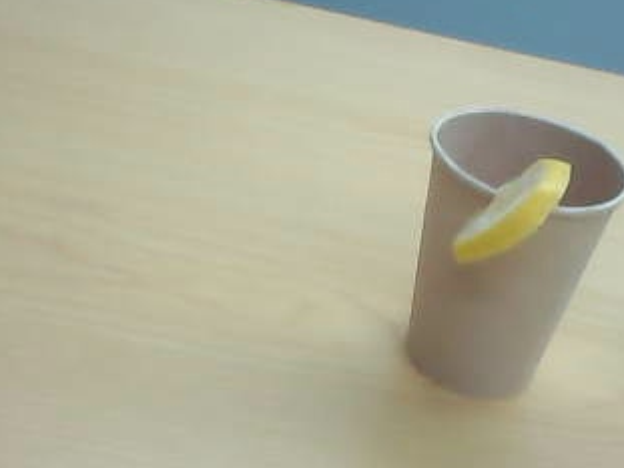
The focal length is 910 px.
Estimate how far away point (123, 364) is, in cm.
32.7
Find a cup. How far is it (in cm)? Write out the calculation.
Position in the image: (482, 324)
Endpoints: (420, 370), (551, 121)
Apparent span = √((551 − 420)² + (370 − 121)²) = 281 px
True span ≈ 10.9 cm
Depth = focal length × true span ÷ apparent span = 910 × 10.9 ÷ 281 = 35.3 cm
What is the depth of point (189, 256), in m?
0.392
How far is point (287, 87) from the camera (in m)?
0.569
